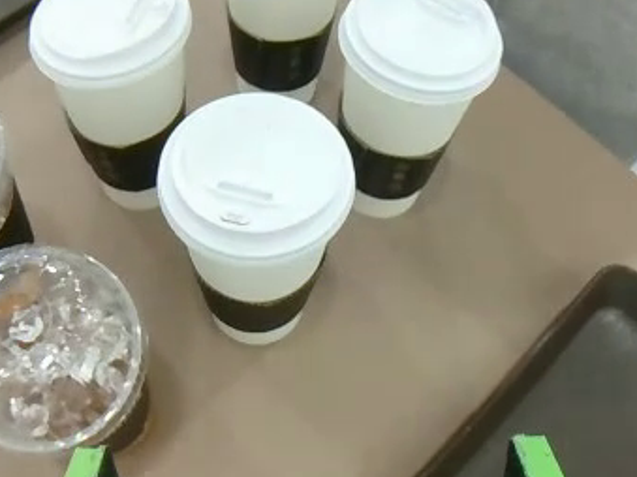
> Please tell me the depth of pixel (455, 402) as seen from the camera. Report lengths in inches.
It's about 16.7 in away.
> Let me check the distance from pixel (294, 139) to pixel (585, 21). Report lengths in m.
It's about 0.358 m.
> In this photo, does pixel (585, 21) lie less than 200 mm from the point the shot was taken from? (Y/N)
N.
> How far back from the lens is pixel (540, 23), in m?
Around 0.566 m.
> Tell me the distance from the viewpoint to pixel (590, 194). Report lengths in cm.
That's 50.8 cm.
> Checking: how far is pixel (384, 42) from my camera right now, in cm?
33.9 cm from the camera.
